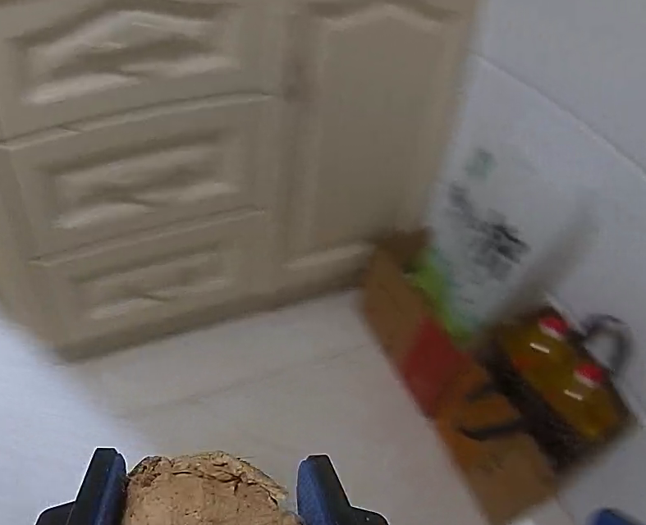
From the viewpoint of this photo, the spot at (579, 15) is 635 mm away.
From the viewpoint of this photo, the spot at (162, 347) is 990 mm away.
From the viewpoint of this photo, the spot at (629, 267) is 681 mm away.
